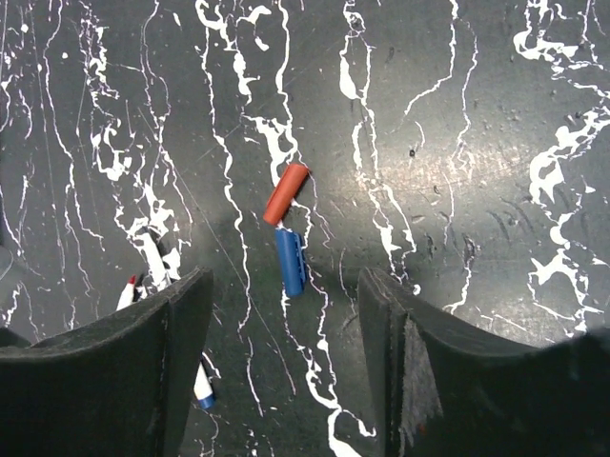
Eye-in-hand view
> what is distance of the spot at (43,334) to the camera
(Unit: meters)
Maybe 0.304 meters.
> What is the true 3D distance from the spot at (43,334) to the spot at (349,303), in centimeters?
About 25.5 centimeters, straight-line.
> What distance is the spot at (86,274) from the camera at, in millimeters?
Close to 290 millimeters.
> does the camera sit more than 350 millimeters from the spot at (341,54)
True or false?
False
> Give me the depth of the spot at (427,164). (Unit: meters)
The spot at (427,164) sits about 0.219 meters away.
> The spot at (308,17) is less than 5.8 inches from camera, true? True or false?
False
